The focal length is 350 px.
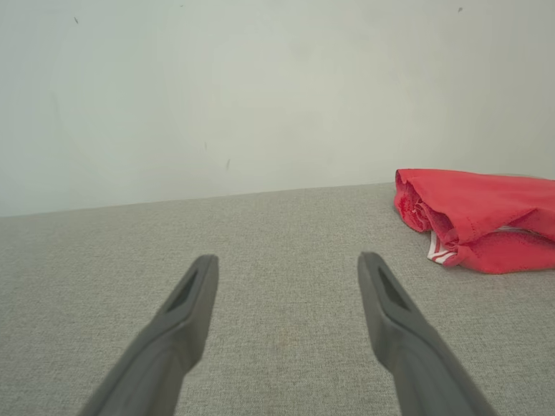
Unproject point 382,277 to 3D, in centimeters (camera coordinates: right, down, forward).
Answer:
(3.0, 1.9, 9.4)

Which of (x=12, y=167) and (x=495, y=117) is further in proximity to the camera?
(x=12, y=167)

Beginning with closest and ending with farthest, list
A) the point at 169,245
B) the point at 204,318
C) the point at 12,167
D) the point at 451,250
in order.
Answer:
the point at 204,318 < the point at 451,250 < the point at 169,245 < the point at 12,167

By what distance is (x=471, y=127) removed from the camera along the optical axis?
576mm

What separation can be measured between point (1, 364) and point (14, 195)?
1.863 ft

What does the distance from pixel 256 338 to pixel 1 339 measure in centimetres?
19.2

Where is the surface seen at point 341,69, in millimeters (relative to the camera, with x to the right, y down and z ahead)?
(101, -213, 564)

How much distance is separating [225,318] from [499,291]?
0.200 metres

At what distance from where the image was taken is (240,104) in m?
0.598

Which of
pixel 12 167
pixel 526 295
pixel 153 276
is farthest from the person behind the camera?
pixel 12 167

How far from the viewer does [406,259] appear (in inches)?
11.11

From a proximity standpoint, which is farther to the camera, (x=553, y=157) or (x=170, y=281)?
(x=553, y=157)

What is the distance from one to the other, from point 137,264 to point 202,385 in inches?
6.22

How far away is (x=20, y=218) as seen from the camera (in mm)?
486

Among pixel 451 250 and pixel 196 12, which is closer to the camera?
pixel 451 250

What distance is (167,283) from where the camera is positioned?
28.8 cm

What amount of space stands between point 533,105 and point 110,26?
2.201 feet

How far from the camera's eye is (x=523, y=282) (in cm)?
24.3

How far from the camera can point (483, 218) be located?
258 millimetres

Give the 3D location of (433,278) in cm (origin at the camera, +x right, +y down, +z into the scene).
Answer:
(12.1, 5.4, 25.8)

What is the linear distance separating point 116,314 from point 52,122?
0.506 metres

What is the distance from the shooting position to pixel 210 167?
64.2cm

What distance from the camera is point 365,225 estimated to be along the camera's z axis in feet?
1.125
